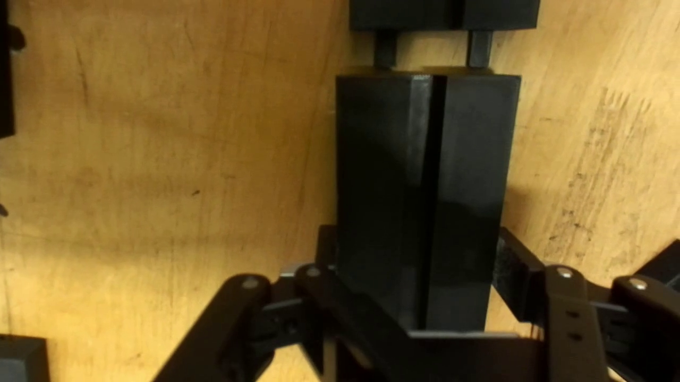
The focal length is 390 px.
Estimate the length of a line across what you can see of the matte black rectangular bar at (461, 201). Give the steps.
Actual size ≈ 2.4 cm
Edge pixels: (437, 198), (502, 206)
Size in pixels = sqrt((502 - 437)^2 + (206 - 198)^2) = 65 px
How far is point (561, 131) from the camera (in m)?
0.160
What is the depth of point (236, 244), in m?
0.172
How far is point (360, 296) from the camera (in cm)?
10.1
